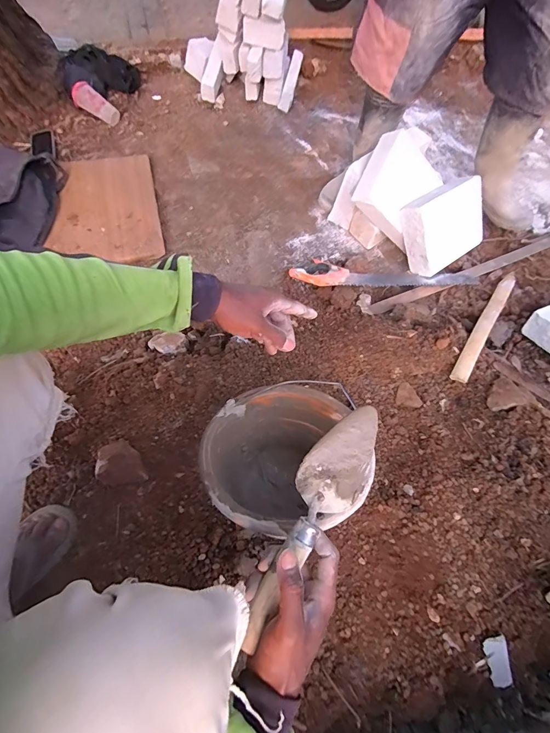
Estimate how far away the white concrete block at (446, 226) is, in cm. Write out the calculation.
Edges: (479, 177), (410, 271)
Real span ≈ 35.4 cm
Span in pixels = √((479 − 410)² + (271 − 177)²) = 117 px
Focal length ≈ 350 px
Depth = focal length × real span ÷ span in pixels = 350 × 35.4 ÷ 117 = 105.9 cm
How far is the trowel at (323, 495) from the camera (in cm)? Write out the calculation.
Edges: (375, 409), (247, 654)
Real span ≈ 31.4 cm
Span in pixels = √((375 − 247)² + (654 − 409)²) = 276 px
Depth = focal length × real span ÷ span in pixels = 350 × 31.4 ÷ 276 = 39.8 cm
